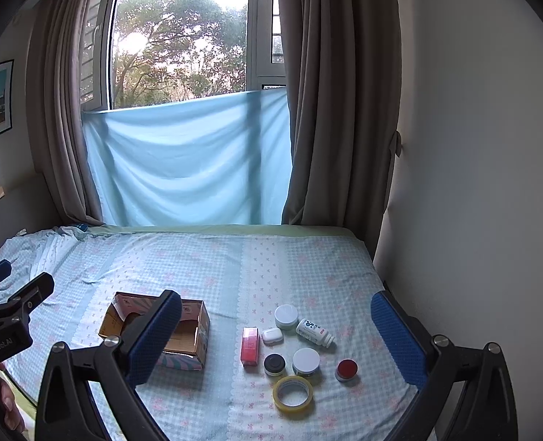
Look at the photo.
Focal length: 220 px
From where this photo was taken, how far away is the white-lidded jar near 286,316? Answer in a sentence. It's roughly 60.4 cm from the lens.
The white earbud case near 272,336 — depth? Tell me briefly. 56.9 cm, roughly.
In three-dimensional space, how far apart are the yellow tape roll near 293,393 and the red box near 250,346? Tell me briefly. Straight line: 17.2 cm.
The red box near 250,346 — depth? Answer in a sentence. That's 51.7 cm.
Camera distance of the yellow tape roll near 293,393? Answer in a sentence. I'd say 42.9 cm.
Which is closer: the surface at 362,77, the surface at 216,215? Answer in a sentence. The surface at 362,77 is in front.
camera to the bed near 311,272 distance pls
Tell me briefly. Looks like 80.3 cm.
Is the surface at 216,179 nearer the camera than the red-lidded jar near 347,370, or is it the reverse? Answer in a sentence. The red-lidded jar near 347,370 is nearer the lens.
